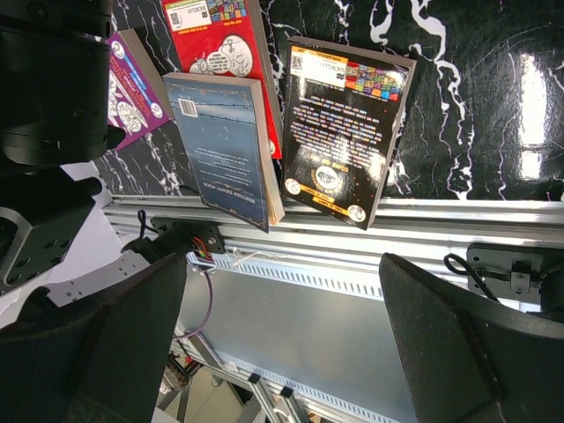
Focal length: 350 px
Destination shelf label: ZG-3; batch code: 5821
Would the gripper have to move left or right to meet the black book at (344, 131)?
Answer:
Right
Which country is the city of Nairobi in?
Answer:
Nairobi is in Kenya.
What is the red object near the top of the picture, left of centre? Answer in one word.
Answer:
Book
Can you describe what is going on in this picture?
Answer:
Several paperbacks lie with their back covers up on a shiny marbled surface beside a metal rail. Dark gripper parts and a robot arm show at the edges of the view. Cables, metal framing and a flat grey panel can be seen below the rail.
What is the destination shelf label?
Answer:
The destination shelf label is ZG-3.
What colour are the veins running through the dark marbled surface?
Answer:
The veins are white.
